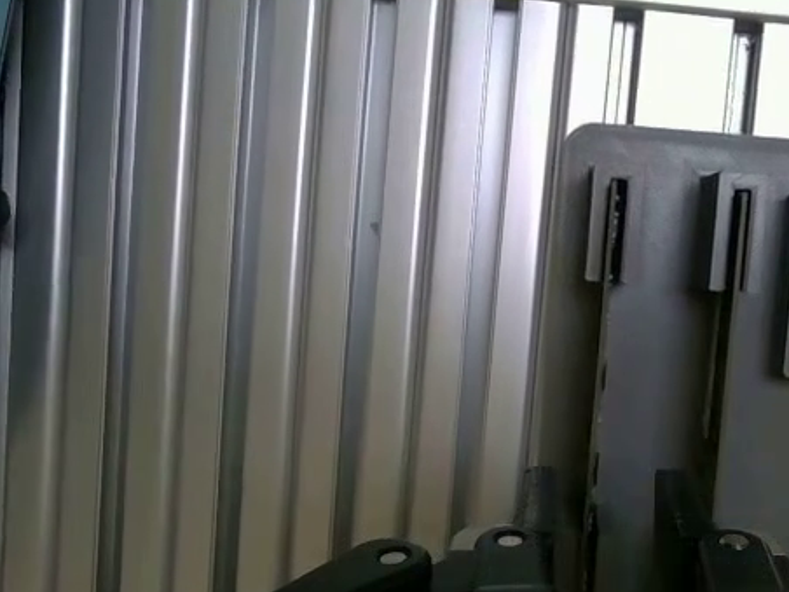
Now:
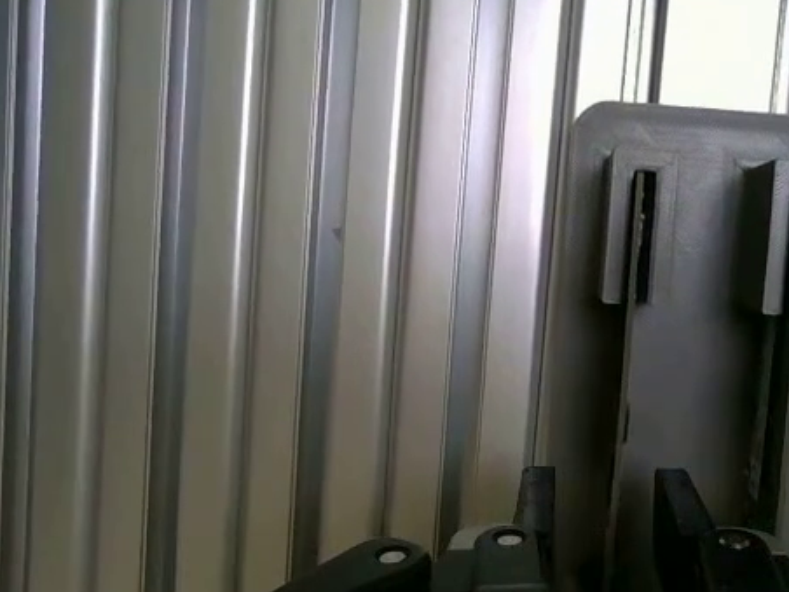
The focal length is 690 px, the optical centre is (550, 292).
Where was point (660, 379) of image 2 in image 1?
[633, 345]
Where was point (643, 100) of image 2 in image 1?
[621, 121]
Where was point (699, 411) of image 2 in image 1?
[664, 370]
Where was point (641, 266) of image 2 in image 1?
[616, 254]
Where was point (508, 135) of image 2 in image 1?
[513, 150]
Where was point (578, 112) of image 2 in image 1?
[569, 131]
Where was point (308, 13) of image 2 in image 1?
[353, 51]
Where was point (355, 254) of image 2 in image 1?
[390, 244]
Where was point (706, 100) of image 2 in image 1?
[671, 122]
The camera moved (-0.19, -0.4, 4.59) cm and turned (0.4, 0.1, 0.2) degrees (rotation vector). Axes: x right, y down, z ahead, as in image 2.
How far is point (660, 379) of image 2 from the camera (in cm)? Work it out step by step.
Same point in image 1: (633, 345)
Lens distortion: small
With the camera's turn undone = (633, 345) rotated by (-0.4, -0.1, -0.2) degrees = (632, 350)
Parallax in y = 350 - 379 = -29 px
Pixels from centre = 350 - 292 = 58 px
Depth = (focal length * move down - pixels from centre * move ahead) / parallax = (690 * (-0.4) - 58 * 4.59) / (-29) = (-276 - 266.22) / (-29) = -542.22 / (-29) = 18.7 cm
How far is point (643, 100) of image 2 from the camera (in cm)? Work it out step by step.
Same point in image 1: (621, 121)
Lens distortion: small
With the camera's turn undone = (621, 121) rotated by (-0.4, -0.1, -0.2) degrees = (619, 126)
Parallax in y = 126 - 100 = 26 px
Pixels from centre = 126 - 292 = -166 px
Depth = (focal length * move down - pixels from centre * move ahead) / parallax = (690 * (-0.4) - (-166) * 4.59) / 26 = (-276 - (-761.94)) / 26 = 485.94 / 26 = 18.7 cm
